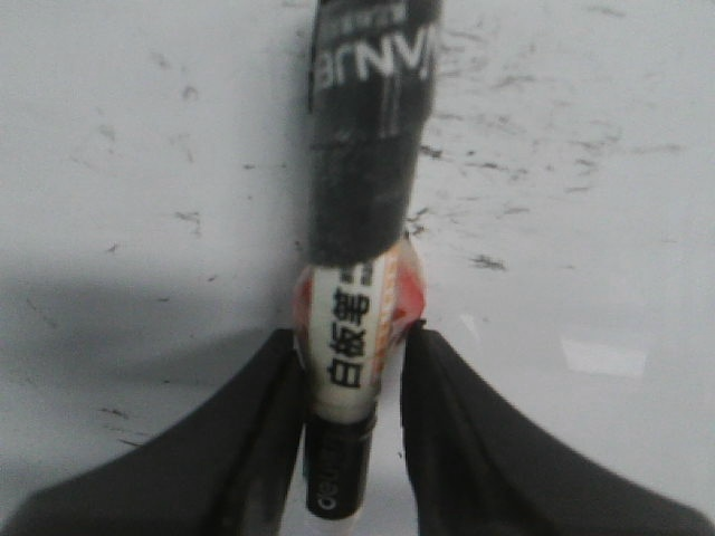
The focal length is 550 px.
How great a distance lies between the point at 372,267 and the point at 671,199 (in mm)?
66

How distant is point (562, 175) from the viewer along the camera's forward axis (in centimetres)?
11.3

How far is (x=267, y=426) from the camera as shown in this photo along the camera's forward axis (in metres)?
0.085

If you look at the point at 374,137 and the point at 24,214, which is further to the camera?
the point at 24,214

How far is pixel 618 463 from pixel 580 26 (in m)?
0.117

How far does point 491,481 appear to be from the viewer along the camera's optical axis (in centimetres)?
7.0

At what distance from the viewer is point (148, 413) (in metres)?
0.152

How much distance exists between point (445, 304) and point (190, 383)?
0.071 m

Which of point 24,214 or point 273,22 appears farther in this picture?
point 24,214

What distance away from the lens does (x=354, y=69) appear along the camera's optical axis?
8.1cm

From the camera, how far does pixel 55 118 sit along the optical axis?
11.4 centimetres

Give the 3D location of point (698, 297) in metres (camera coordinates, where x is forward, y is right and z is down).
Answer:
(0.124, 0.077, 0.012)

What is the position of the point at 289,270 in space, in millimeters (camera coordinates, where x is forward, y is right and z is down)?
(127, -16, 6)

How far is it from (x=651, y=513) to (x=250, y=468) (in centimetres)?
4.9

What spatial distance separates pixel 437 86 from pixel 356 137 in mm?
30

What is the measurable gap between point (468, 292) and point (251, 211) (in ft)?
0.174

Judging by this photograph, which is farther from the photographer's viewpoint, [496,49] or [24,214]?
[24,214]

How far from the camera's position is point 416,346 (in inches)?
4.49

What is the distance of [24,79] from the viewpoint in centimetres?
11.1

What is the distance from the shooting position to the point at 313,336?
102 millimetres

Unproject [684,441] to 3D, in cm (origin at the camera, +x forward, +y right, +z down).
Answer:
(14.7, 8.7, 5.3)
